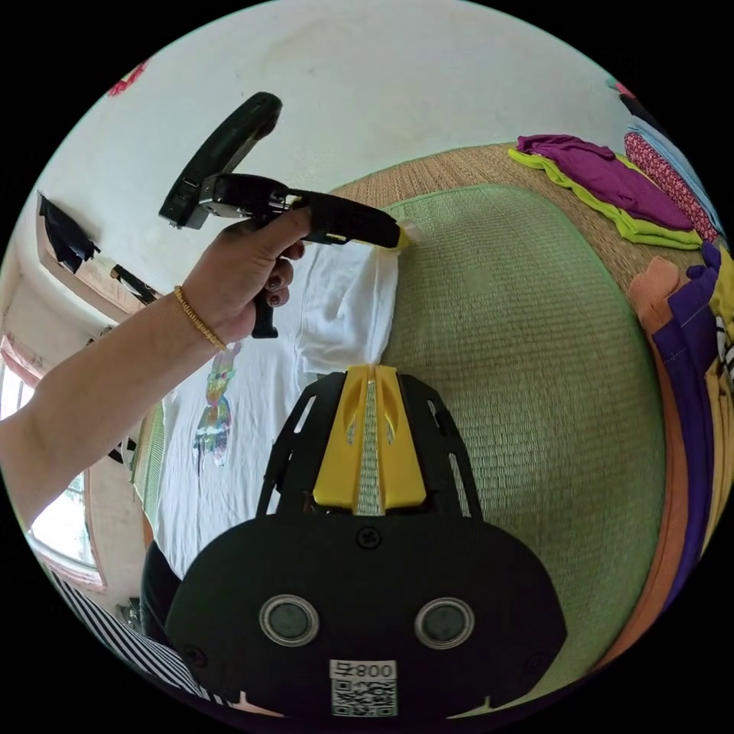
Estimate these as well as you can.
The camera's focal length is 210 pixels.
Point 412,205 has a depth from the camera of 276 mm.
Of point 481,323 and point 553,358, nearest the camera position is point 553,358.
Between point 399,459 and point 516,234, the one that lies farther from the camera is point 516,234.
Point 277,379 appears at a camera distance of 253 mm.
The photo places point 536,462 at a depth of 111 mm.
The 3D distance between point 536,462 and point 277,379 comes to 273 mm.
